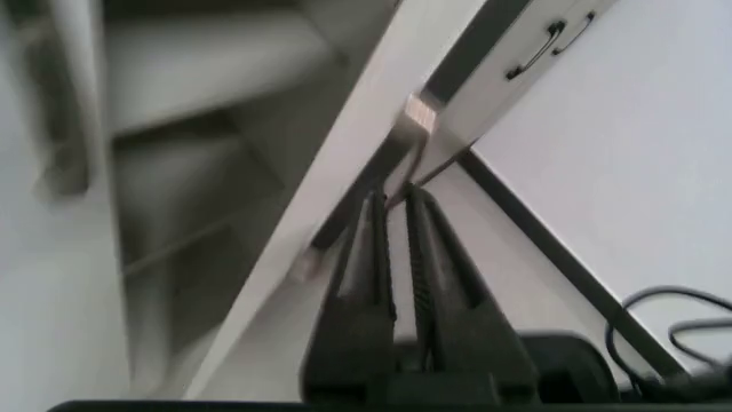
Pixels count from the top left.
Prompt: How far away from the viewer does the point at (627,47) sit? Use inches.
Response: About 27.9 in

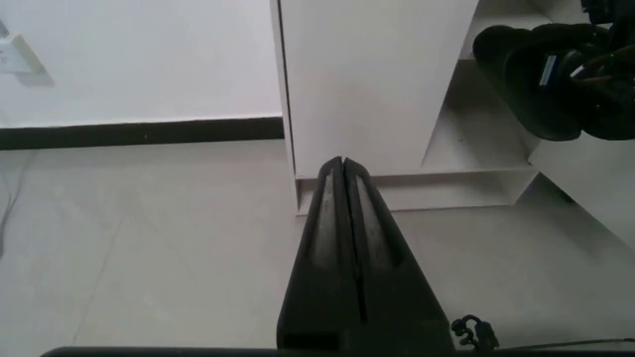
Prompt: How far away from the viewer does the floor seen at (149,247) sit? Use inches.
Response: About 23.3 in

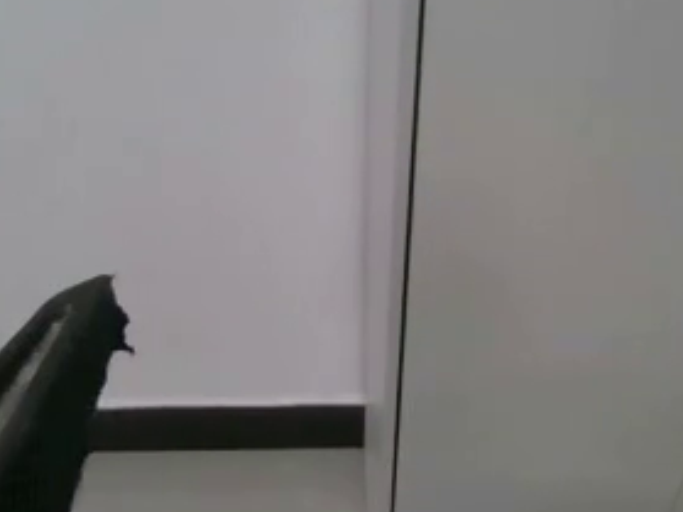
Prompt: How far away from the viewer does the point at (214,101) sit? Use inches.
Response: About 24.8 in

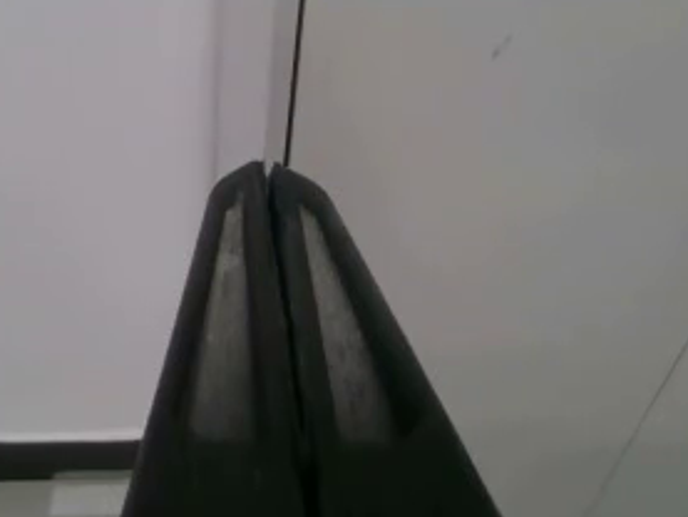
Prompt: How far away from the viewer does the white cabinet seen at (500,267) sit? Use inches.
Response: About 14.5 in

